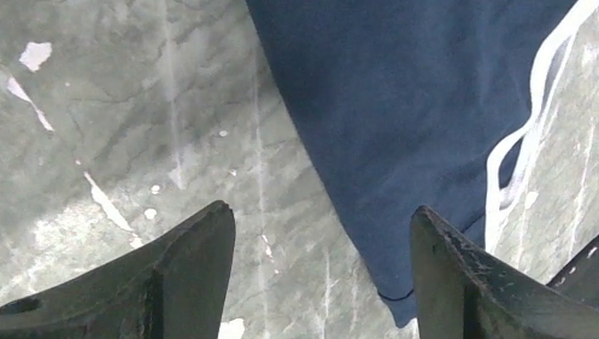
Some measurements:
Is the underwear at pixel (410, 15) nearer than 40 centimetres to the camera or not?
yes
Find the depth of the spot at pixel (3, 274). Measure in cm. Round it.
Somewhere near 16 centimetres.
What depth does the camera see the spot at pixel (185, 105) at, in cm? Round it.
Its depth is about 17 centimetres.
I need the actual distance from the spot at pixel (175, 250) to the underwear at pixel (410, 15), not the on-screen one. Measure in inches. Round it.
My estimate is 5 inches.
